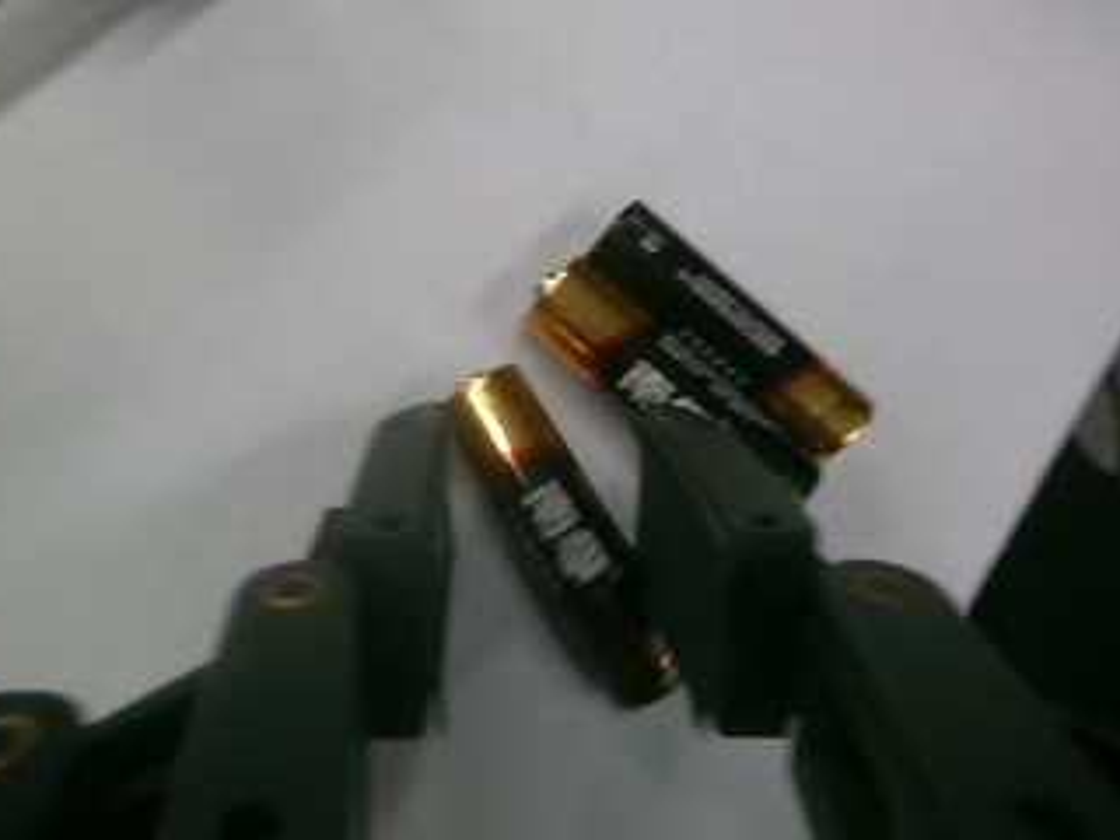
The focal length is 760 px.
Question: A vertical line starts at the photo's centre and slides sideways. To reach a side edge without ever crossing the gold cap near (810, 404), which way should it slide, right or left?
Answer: left

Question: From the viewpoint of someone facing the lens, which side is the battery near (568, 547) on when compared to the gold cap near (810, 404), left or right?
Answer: right

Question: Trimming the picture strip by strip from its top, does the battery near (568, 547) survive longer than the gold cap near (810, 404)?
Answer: yes

